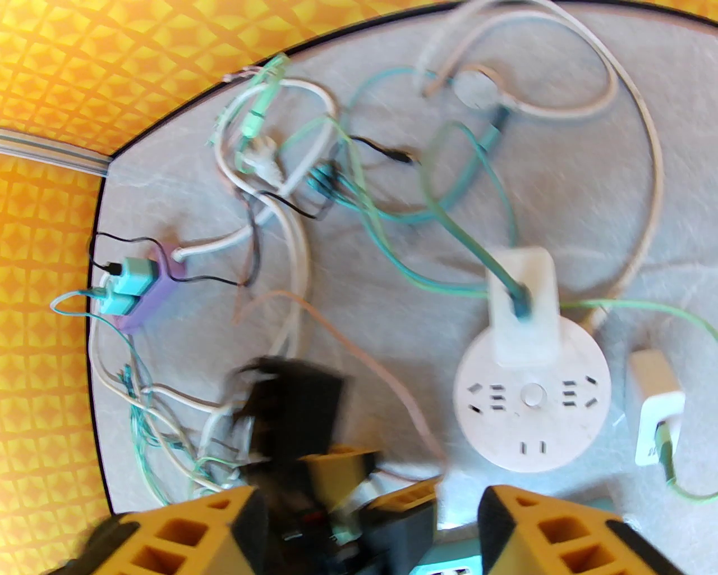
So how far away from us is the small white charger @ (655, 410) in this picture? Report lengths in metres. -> 0.141 metres from the camera.
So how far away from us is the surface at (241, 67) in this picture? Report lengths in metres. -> 0.376 metres from the camera.
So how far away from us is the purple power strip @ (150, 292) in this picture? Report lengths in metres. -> 0.380 metres from the camera.
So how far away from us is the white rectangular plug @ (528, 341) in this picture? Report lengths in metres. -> 0.164 metres from the camera.
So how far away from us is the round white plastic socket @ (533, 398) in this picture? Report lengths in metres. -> 0.204 metres from the camera.
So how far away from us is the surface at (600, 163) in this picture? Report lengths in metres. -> 0.211 metres from the camera.
